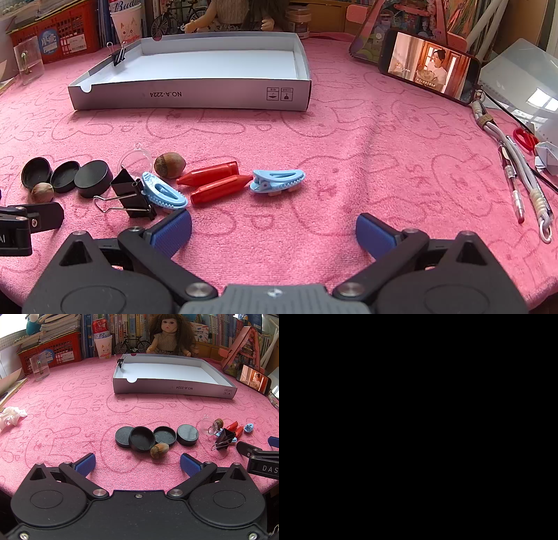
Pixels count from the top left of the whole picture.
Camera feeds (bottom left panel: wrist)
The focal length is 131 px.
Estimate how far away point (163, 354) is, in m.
0.478
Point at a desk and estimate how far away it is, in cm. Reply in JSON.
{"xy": [73, 411], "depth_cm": 22.5}
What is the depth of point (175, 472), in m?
0.144
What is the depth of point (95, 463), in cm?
15.0
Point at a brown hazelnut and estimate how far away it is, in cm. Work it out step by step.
Position in the image: (159, 450)
Edges: (151, 456), (167, 444)
Size in pixels = sqrt((167 - 151)^2 + (456 - 444)^2) = 20 px
Real size: about 2.4 cm
Depth = focal length * real size / size in pixels = 131 * 2.4 / 20 = 15.7 cm
